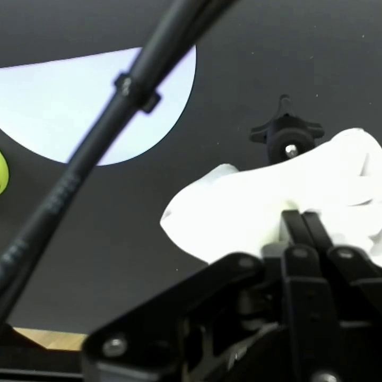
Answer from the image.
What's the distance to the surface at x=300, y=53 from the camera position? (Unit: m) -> About 0.399 m from the camera.
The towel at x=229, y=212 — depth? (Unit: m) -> Maybe 0.179 m.
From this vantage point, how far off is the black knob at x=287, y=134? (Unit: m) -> I'd say 0.196 m.
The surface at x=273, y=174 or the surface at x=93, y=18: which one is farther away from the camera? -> The more distant is the surface at x=93, y=18.
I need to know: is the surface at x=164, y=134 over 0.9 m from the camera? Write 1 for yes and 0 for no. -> 0
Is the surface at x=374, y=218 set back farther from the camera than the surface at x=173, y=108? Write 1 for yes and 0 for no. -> 0
